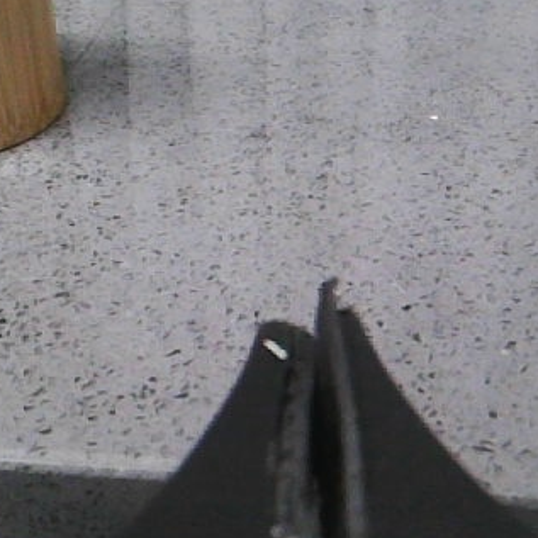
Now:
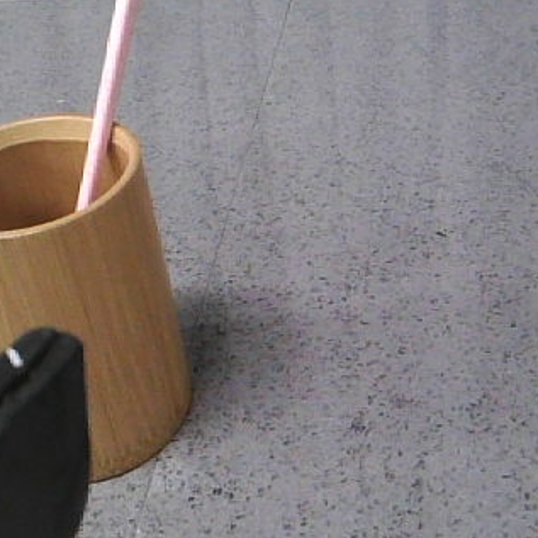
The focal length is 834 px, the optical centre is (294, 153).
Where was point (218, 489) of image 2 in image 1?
[83, 175]
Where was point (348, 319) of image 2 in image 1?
[257, 62]
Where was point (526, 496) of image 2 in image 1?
[448, 188]
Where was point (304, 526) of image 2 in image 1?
[184, 205]
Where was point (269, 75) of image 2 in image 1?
out of view
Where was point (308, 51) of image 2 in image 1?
out of view
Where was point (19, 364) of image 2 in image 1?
on the gripper
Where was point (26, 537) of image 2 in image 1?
on the gripper
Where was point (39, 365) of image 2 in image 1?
on the gripper
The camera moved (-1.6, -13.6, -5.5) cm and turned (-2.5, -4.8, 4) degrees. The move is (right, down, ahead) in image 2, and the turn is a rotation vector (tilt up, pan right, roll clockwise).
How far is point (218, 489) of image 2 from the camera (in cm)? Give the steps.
Match in image 1: (83, 175)
Lens distortion: small
Without the rotation = (83, 175) rotated by (2.5, 4.8, -4) degrees = (157, 151)
Disparity in y = 151 - 489 = -338 px
Pixels from centre = 151 - 153 = -2 px
Depth = (focal length * move down - pixels from centre * move ahead) / disparity = (834 * (-13.6) - (-2) * (-5.5)) / (-338) = (-11342.4 - 11) / (-338) = -11353.4 / (-338) = 33.6 cm
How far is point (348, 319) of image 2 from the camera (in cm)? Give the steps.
Match in image 1: (257, 62)
Lens distortion: small
Without the rotation = (257, 62) rotated by (2.5, 4.8, -4) degrees = (319, 25)
Disparity in y = 25 - 319 = -294 px
Pixels from centre = 25 - 153 = -128 px
Depth = (focal length * move down - pixels from centre * move ahead) / disparity = (834 * (-13.6) - (-128) * (-5.5)) / (-294) = (-11342.4 - 704) / (-294) = -12046.4 / (-294) = 41.0 cm
